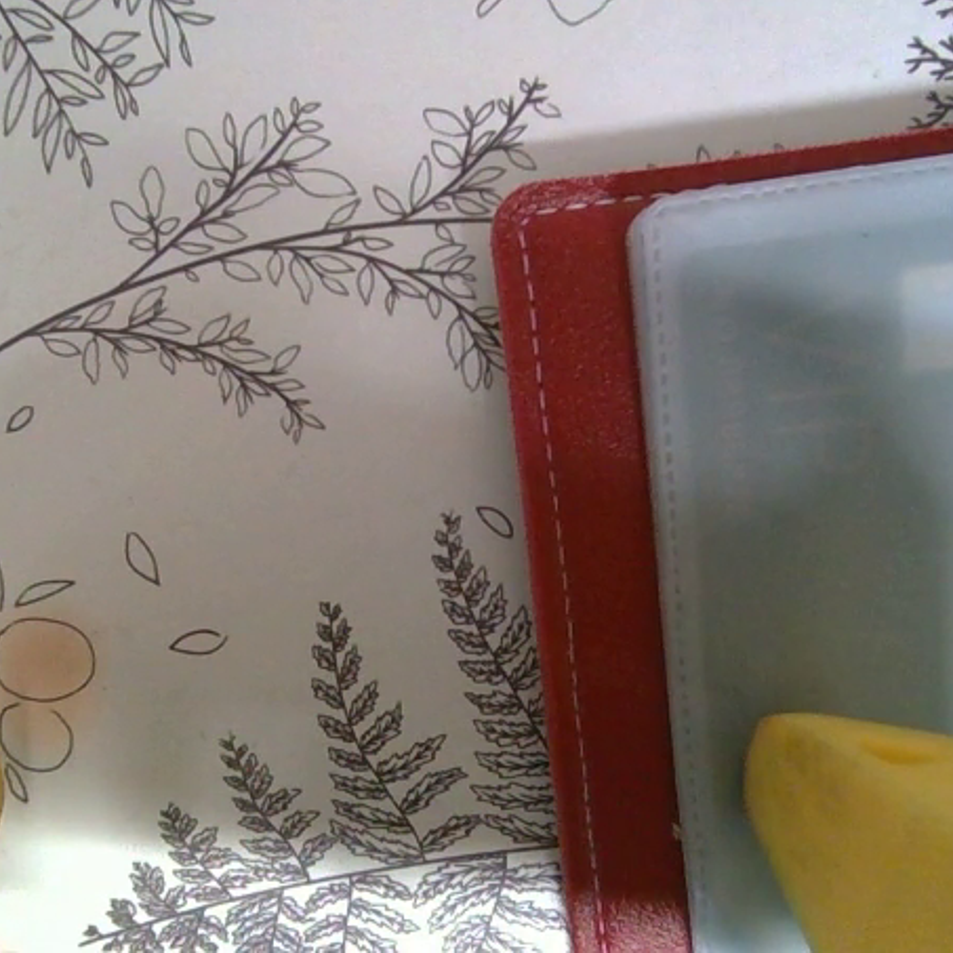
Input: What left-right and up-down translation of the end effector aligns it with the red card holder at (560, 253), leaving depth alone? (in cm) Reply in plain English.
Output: It needs 1.6 centimetres right and 5.3 centimetres up.
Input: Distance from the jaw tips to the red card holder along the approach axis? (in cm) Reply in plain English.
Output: 1.8 centimetres forward.
